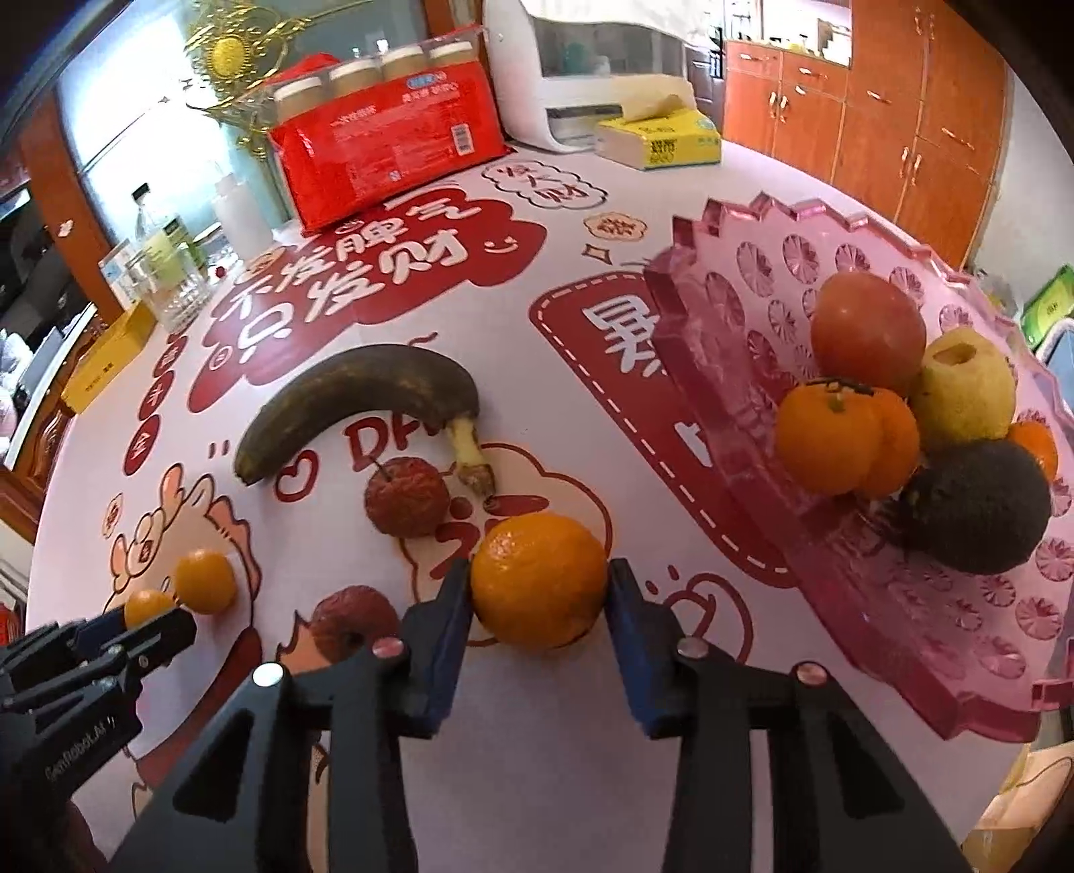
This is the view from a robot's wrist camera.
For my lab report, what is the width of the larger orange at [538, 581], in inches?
1.5 inches
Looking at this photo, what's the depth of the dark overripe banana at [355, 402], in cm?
18.4 centimetres
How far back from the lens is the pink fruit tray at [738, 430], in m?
0.089 metres
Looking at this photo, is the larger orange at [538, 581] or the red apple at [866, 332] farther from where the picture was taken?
the red apple
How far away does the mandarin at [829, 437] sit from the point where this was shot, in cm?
10.1 centimetres
